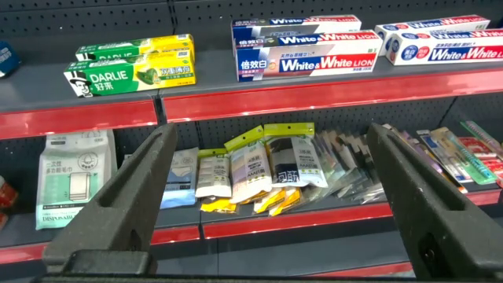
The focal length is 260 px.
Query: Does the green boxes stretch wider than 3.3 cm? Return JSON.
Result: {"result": true}
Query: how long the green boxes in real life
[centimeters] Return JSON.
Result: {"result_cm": 18.6}
